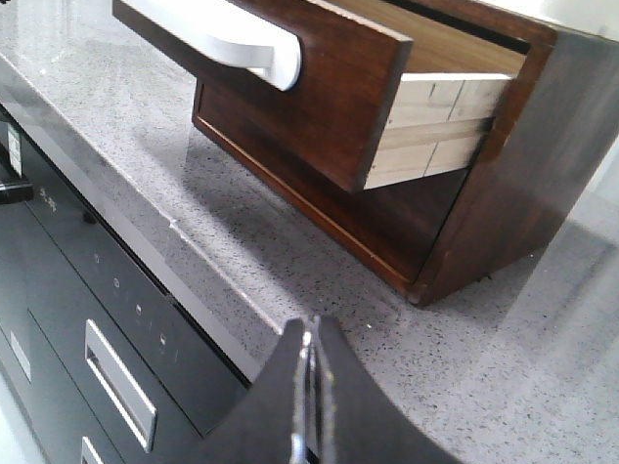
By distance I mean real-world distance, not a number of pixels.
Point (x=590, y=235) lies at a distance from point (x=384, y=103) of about 18.6 in.
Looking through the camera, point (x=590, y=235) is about 22.7 in away.
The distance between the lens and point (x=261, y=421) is 2.8 in.
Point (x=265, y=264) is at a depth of 14.3 in.
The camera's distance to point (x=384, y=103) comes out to 8.6 in.
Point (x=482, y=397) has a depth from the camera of 12.0 in.
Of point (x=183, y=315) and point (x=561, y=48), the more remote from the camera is point (x=183, y=315).
